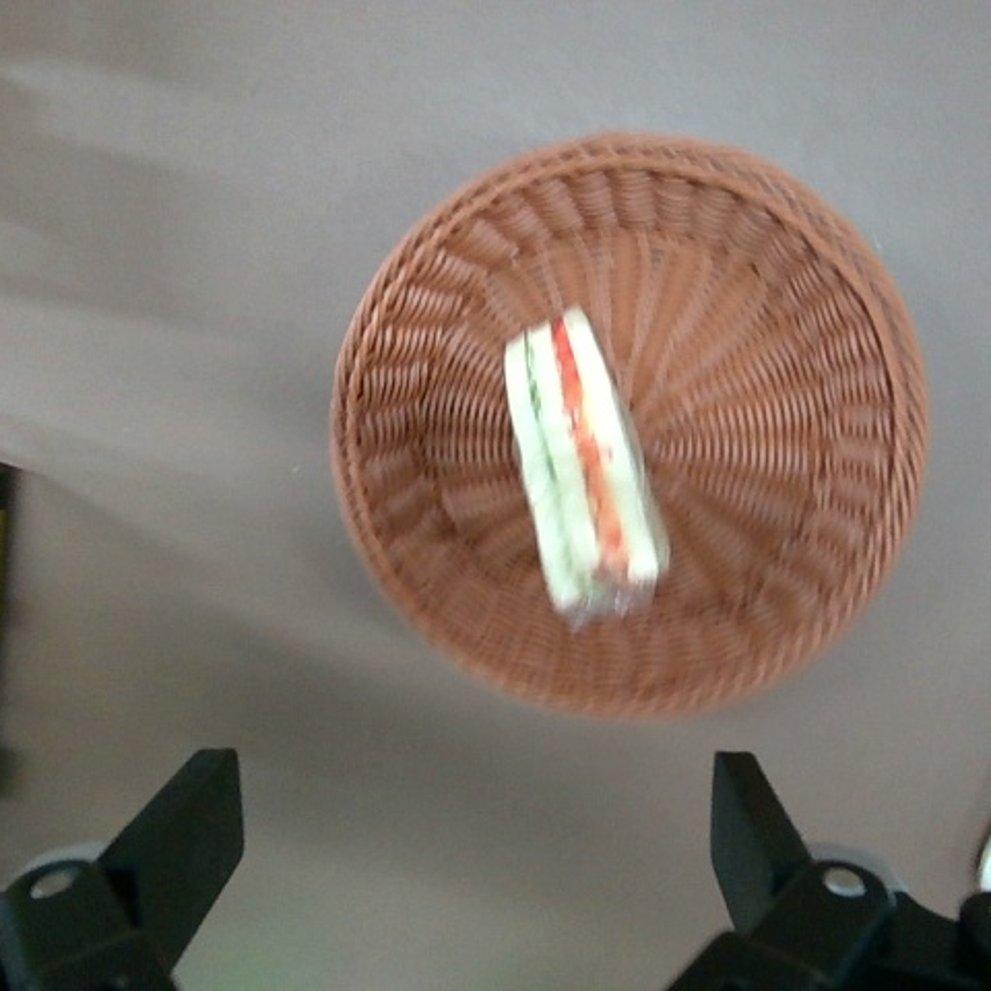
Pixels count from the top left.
**Tell me if the basket would slide into a 160 millimetres opening without touching the sides. (yes/no)**
no

**Please tell me the depth of the basket as seen from the camera.**
~412 millimetres

